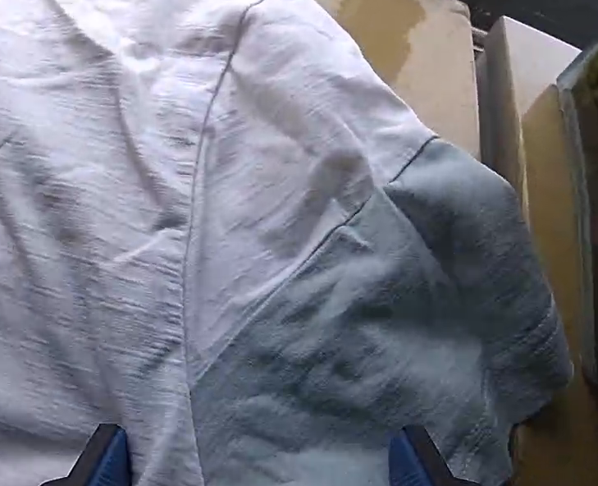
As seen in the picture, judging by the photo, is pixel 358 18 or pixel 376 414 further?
pixel 358 18

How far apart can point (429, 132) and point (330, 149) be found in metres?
0.028

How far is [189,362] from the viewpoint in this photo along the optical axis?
0.335 feet

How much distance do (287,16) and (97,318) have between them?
0.332 feet

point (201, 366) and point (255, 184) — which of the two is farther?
point (255, 184)

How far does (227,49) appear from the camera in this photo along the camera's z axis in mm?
138

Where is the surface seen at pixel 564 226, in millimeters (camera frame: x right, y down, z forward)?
(79, -7, 136)

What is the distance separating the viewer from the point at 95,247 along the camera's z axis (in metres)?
0.107

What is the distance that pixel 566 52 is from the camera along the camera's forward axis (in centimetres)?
16.5

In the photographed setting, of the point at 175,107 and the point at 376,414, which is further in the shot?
the point at 175,107

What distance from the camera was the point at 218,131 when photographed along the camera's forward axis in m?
0.128

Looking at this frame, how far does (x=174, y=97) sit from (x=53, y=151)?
3.5 centimetres

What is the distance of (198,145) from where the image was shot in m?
0.125

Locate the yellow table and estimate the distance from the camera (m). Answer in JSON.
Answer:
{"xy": [402, 13], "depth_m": 0.157}

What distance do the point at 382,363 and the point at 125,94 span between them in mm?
95

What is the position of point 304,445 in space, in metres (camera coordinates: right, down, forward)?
(0.002, 0.043, 0.101)

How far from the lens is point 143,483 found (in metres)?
0.091

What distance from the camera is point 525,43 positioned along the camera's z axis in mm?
162
